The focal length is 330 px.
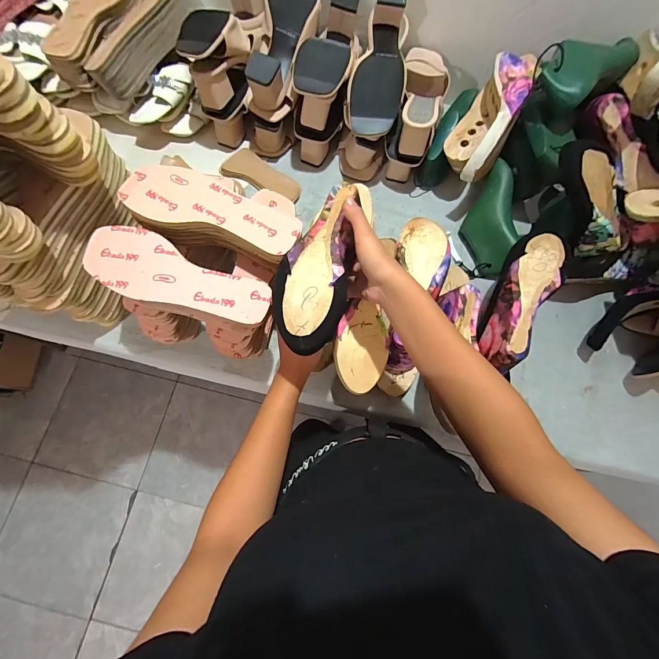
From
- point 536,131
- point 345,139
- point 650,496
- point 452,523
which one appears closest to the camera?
point 452,523

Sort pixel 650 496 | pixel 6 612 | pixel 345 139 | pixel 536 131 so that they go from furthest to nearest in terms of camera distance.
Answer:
pixel 6 612 → pixel 650 496 → pixel 345 139 → pixel 536 131

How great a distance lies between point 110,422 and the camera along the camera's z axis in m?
1.264

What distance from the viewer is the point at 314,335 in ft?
1.116

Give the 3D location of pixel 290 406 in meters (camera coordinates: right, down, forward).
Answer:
(-0.049, 0.095, 0.407)

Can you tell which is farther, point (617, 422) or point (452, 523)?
point (617, 422)

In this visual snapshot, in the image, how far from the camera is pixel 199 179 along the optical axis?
43.7cm

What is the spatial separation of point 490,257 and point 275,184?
17.22 inches

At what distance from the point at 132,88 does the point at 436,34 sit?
0.581m

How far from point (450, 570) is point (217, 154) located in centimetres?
75.6

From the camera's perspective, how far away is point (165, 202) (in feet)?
1.396

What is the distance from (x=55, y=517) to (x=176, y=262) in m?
1.360

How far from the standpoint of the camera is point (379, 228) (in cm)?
64.2

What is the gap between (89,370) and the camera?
1.320 metres

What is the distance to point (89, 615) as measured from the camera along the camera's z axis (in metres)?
1.091

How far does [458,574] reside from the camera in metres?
0.171

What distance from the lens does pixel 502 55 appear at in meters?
0.552

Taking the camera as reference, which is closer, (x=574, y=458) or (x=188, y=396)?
(x=574, y=458)

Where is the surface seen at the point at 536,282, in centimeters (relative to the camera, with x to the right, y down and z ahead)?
(30.1, -6.8, 47.5)

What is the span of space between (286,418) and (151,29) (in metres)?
0.746

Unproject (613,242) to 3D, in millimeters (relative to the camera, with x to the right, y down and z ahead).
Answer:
(458, -140, 527)

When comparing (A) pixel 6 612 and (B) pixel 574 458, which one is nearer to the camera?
(B) pixel 574 458

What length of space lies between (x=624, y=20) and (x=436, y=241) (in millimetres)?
515
